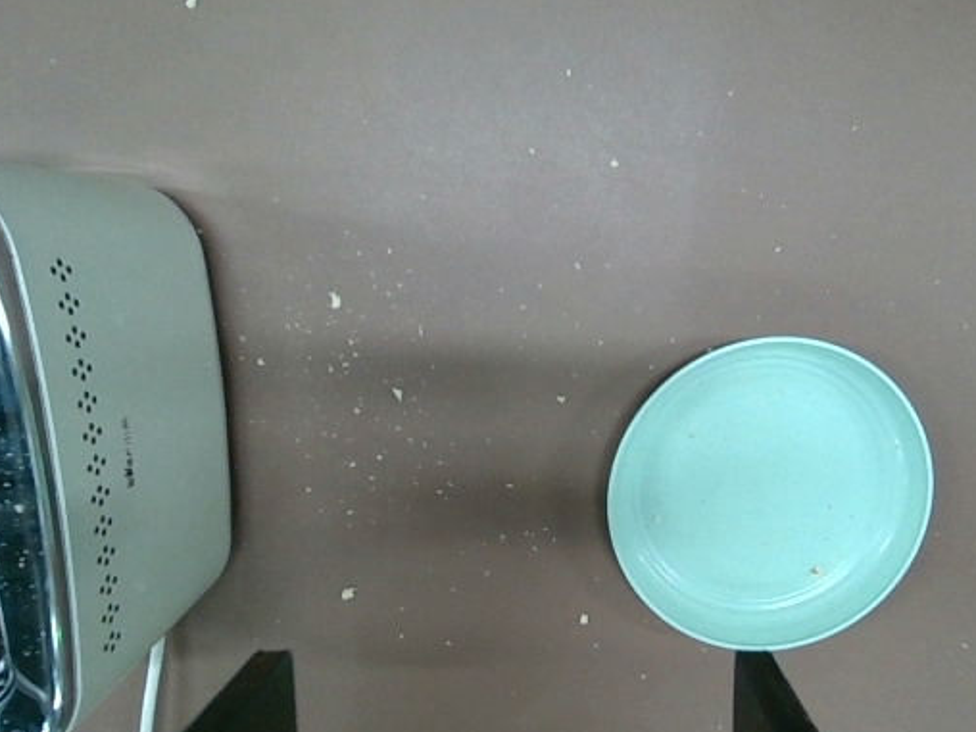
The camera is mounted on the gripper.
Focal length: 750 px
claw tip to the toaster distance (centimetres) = 22.7
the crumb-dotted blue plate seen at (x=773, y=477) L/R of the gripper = right
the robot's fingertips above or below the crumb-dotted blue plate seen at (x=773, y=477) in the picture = below
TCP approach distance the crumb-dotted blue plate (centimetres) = 30.3
